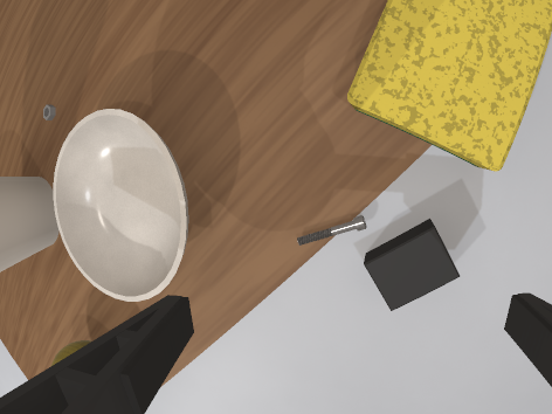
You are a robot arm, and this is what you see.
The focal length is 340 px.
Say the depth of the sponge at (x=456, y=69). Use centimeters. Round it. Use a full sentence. The z-distance from the camera to the sponge at (x=456, y=69) is 10 centimetres.
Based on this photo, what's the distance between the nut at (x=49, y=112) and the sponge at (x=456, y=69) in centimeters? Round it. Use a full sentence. The distance of the nut at (x=49, y=112) from the sponge at (x=456, y=69) is about 24 centimetres.
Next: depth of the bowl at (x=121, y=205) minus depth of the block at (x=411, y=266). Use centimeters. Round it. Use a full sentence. In this image, the bowl at (x=121, y=205) is behind the block at (x=411, y=266) by roughly 6 centimetres.
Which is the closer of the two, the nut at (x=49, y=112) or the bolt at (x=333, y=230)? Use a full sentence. In the depth comparison of the nut at (x=49, y=112) and the bolt at (x=333, y=230), the closer one is the bolt.
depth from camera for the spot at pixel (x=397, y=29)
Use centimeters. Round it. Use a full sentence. From the lens, the spot at pixel (x=397, y=29) is about 10 centimetres away.
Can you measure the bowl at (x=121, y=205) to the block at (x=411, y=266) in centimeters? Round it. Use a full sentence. The actual distance between the bowl at (x=121, y=205) and the block at (x=411, y=266) is close to 16 centimetres.
